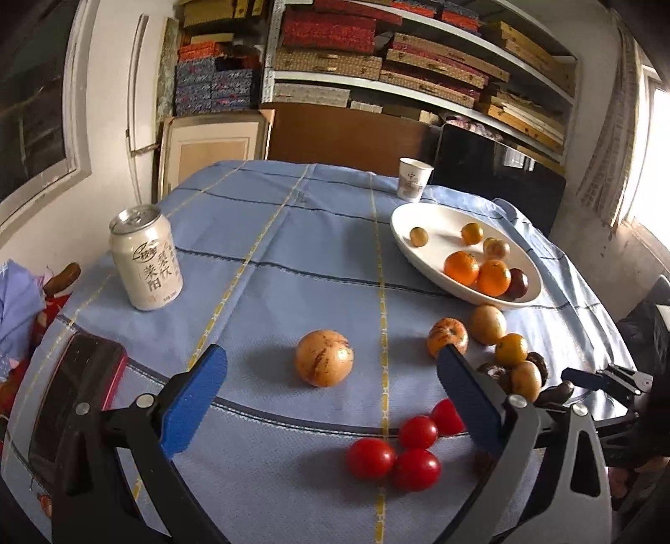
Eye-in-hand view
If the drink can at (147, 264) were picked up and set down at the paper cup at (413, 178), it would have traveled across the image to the right.
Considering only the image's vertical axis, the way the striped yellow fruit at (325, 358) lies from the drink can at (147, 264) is down.
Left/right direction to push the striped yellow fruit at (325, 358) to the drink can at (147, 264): left.
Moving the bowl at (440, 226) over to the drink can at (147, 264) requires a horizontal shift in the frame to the left.
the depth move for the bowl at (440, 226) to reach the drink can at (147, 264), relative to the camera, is closer
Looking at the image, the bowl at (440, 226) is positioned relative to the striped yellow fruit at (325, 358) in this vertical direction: up.
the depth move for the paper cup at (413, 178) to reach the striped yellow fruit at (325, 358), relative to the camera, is closer
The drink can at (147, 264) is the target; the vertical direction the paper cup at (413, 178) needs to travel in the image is down.
